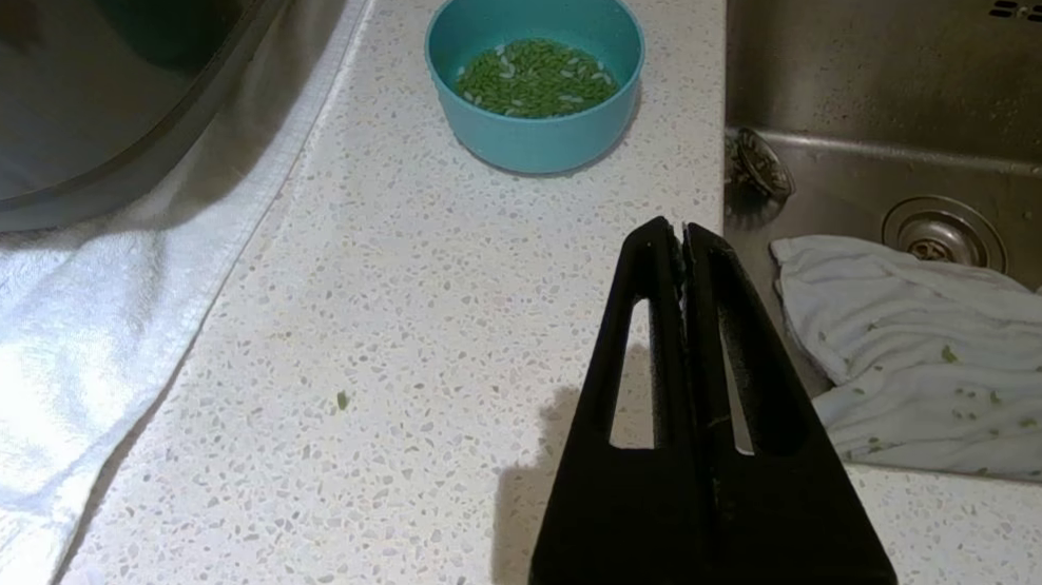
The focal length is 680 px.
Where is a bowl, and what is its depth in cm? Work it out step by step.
Pixel: (535, 69)
Edge pixels: (430, 72), (639, 72)
Apparent size = 639 − 430 = 209 px
Physical size ≈ 10.7 cm
Depth = focal length × physical size ÷ apparent size = 680 × 10.7 ÷ 209 = 34.8 cm
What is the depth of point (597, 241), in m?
0.33
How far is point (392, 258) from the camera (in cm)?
32.1
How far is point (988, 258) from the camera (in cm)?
58.8
